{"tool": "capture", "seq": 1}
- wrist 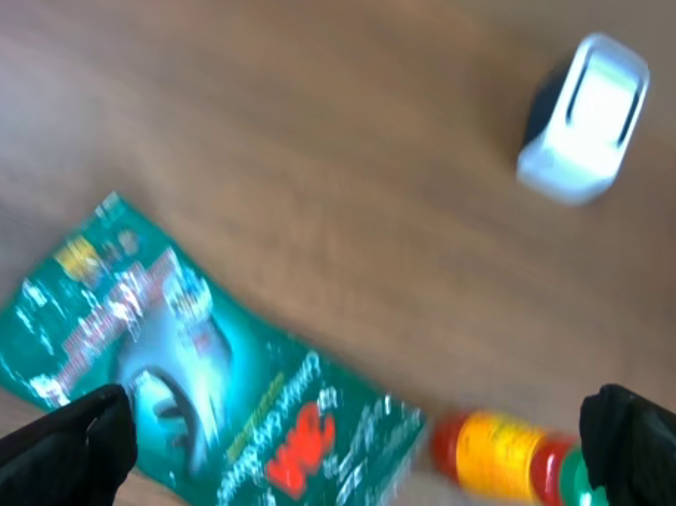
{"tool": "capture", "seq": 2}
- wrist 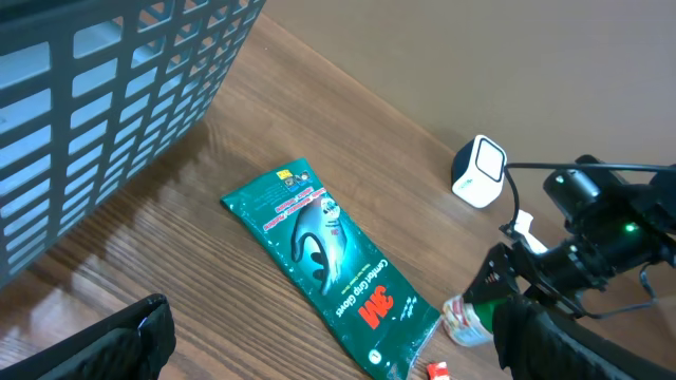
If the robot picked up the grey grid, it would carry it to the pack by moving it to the right in the frame.
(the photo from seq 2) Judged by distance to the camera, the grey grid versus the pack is closer.
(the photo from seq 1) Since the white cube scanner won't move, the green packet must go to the right in the image to meet it.
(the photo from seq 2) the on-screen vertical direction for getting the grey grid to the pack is down
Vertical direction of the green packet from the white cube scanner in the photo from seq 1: down
